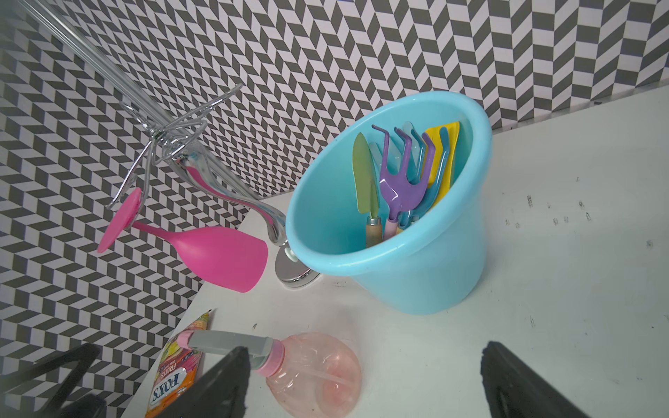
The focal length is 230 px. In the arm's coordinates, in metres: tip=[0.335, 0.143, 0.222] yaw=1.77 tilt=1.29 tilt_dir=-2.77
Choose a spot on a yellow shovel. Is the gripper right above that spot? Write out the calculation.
Yellow shovel: pixel (453, 148)
Spot straight below the gripper: below the picture
Gap right in the picture ~ 0.074 m
Gap up in the picture ~ 0.175 m
Picture right, in the arm's axes = (cos(yaw), sin(yaw)) = (cos(1.77), sin(1.77)) = (-0.198, 0.980)
Picture up, in the arm's axes = (-sin(yaw), cos(yaw)) = (-0.980, -0.198)
Move = gap right * picture right + gap up * picture up = 0.074 * (-0.198, 0.980) + 0.175 * (-0.980, -0.198) = (-0.186, 0.038) m
Goal = tip + move = (0.335, 0.143) + (-0.186, 0.038) = (0.149, 0.181) m
Distance to move = sqrt((-0.186)**2 + 0.038**2) = 0.190 m
Lined up (within 0.02 m)? 0.190 >= 0.02, so no
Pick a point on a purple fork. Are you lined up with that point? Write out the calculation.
Purple fork: pixel (401, 184)
Spot straight below the gripper: below the picture
Gap right in the picture ~ 0.015 m
Gap up in the picture ~ 0.189 m
Picture right, in the arm's axes = (cos(yaw), sin(yaw)) = (cos(1.77), sin(1.77)) = (-0.198, 0.980)
Picture up, in the arm's axes = (-sin(yaw), cos(yaw)) = (-0.980, -0.198)
Move = gap right * picture right + gap up * picture up = 0.015 * (-0.198, 0.980) + 0.189 * (-0.980, -0.198) = (-0.188, -0.023) m
Goal = tip + move = (0.335, 0.143) + (-0.188, -0.023) = (0.147, 0.120) m
Distance to move = sqrt((-0.188)**2 + (-0.023)**2) = 0.189 m
Lined up (within 0.02 m)? 0.189 >= 0.02, so no
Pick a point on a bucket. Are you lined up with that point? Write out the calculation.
Bucket: pixel (416, 274)
Spot straight below the gripper: below the picture
Gap right in the picture ~ 0.008 m
Gap up in the picture ~ 0.081 m
Picture right, in the arm's axes = (cos(yaw), sin(yaw)) = (cos(1.77), sin(1.77)) = (-0.198, 0.980)
Picture up, in the arm's axes = (-sin(yaw), cos(yaw)) = (-0.980, -0.198)
Move = gap right * picture right + gap up * picture up = 0.008 * (-0.198, 0.980) + 0.081 * (-0.980, -0.198) = (-0.081, -0.008) m
Goal = tip + move = (0.335, 0.143) + (-0.081, -0.008) = (0.254, 0.135) m
Distance to move = sqrt((-0.081)**2 + (-0.008)**2) = 0.081 m
Lined up (within 0.02 m)? 0.081 >= 0.02, so no
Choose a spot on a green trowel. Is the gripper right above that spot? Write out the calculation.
Green trowel: pixel (364, 180)
Spot straight below the gripper: below the picture
Gap right in the picture ~ -0.027 m
Gap up in the picture ~ 0.206 m
Picture right, in the arm's axes = (cos(yaw), sin(yaw)) = (cos(1.77), sin(1.77)) = (-0.198, 0.980)
Picture up, in the arm's axes = (-sin(yaw), cos(yaw)) = (-0.980, -0.198)
Move = gap right * picture right + gap up * picture up = -0.027 * (-0.198, 0.980) + 0.206 * (-0.980, -0.198) = (-0.197, -0.067) m
Goal = tip + move = (0.335, 0.143) + (-0.197, -0.067) = (0.138, 0.076) m
Distance to move = sqrt((-0.197)**2 + (-0.067)**2) = 0.208 m
Lined up (within 0.02 m)? 0.208 >= 0.02, so no
